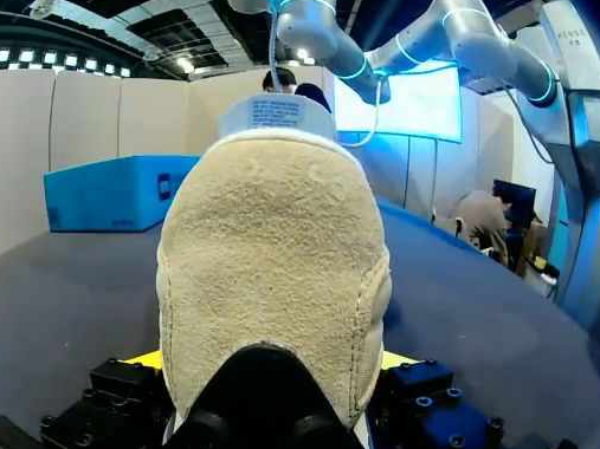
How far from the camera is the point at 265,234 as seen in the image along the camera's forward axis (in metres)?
0.070

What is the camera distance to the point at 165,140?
2.317 m

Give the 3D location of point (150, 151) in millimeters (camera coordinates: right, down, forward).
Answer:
(-1542, -820, 2239)

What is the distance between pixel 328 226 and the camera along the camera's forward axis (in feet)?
0.238

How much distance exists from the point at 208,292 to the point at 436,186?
2265mm

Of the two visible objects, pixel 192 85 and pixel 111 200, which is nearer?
pixel 111 200

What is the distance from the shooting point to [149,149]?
2.224 m

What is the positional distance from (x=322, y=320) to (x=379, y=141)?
2277 millimetres

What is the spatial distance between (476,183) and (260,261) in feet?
8.394

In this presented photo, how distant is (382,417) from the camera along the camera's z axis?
0.071m

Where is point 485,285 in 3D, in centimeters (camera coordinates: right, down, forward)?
(24.9, 7.0, 25.7)

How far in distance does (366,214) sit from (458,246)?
0.451 metres

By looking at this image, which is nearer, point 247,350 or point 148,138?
point 247,350

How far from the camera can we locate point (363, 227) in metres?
0.076

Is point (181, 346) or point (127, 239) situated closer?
point (181, 346)

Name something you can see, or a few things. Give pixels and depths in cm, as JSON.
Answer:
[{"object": "blue box", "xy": [116, 194], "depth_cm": 36.2}]

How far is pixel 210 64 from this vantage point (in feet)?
15.539

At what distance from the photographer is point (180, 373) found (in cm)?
6.1
